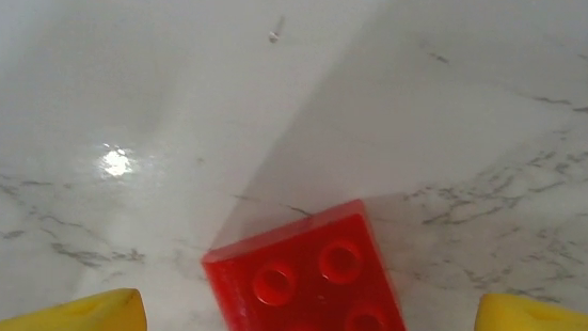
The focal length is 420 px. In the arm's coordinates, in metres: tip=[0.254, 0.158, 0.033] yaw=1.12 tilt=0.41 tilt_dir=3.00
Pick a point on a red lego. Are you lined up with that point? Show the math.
Red lego: pixel (302, 289)
Where the gripper would land: (313, 307)
Offset right in the image: about -0.003 m
Offset up in the image: about 0.004 m
Image right, in the arm's axes = (cos(yaw), sin(yaw)) = (cos(1.12), sin(1.12)) = (0.436, 0.900)
Image up, in the arm's axes = (-sin(yaw), cos(yaw)) = (-0.900, 0.436)
Move = offset right * image right + offset up * image up = -0.003 * (0.436, 0.900) + 0.004 * (-0.900, 0.436) = (-0.005, -0.001) m
Goal = tip + move = (0.254, 0.158) + (-0.005, -0.001) = (0.249, 0.157) m
Length of the move = sqrt((-0.005)^2 + (-0.001)^2) = 0.005 m
Lined up (within 0.02 m)? 0.005 < 0.02, so yes
